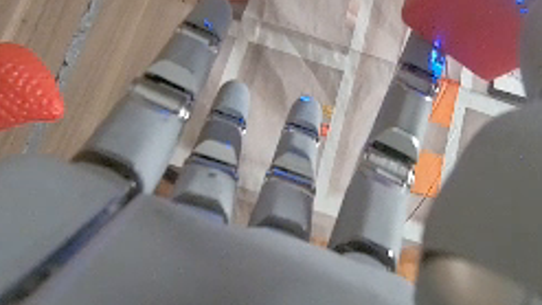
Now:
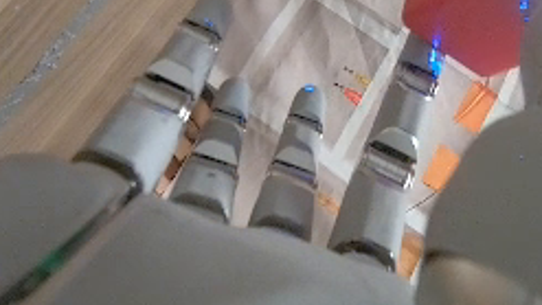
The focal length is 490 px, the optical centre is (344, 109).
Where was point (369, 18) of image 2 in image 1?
[316, 46]
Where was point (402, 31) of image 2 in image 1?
[354, 48]
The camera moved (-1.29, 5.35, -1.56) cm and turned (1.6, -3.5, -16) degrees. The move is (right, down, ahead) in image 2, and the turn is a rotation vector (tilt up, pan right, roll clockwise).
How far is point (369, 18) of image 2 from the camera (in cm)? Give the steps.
In image 1: (316, 46)
Lens distortion: small, but non-square pixels can throw off triangulation
Depth ~ 67.3 cm
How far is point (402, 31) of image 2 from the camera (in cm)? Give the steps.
In image 1: (354, 48)
Lens distortion: small, but non-square pixels can throw off triangulation
Depth ~ 67.1 cm
